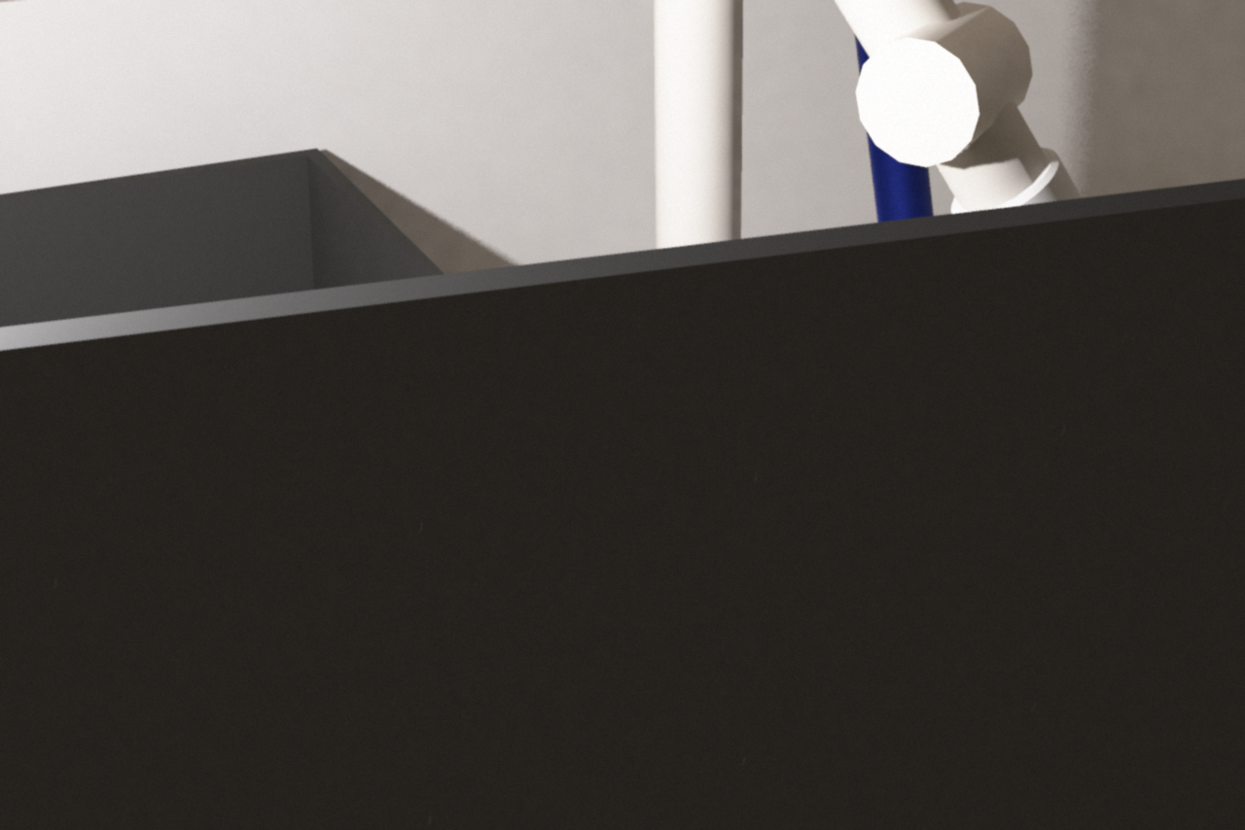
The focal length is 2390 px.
1. Judging from the image, how far is the point at 165,302 from the point at 283,254 (metres)?
In the real scene, the point at 165,302 and the point at 283,254 are separated by 0.10 m, point to point.
2. Judging from the image, how far is the point at 945,200 from the point at 166,229 (metres)?
In the real scene, the point at 945,200 and the point at 166,229 are separated by 0.72 m, point to point.
3. Judging from the image, how far is the point at 942,211 from the point at 984,0 (metres)?
In the real scene, the point at 942,211 and the point at 984,0 are separated by 0.20 m, point to point.
4. Need the farther of the point at 165,302 and the point at 1023,203 from the camera.
For the point at 165,302 versus the point at 1023,203, the deeper object is the point at 165,302.
5. the point at 166,229 further than 1.4 m from cam
Answer yes or no.
Yes.
